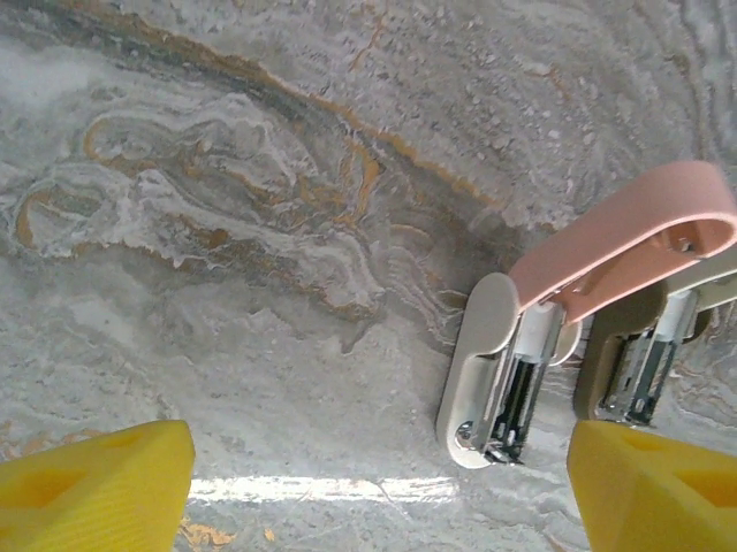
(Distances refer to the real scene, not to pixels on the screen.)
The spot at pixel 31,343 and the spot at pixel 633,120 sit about 0.211 m from each other.
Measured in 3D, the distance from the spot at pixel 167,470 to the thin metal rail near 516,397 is 0.103 m.
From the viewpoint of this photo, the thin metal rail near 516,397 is 0.143 m away.
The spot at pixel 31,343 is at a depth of 0.115 m.
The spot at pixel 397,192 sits 0.143 m from the camera.
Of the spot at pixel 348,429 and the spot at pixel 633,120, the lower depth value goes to the spot at pixel 348,429.
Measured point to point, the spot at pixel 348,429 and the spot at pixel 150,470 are 0.076 m apart.
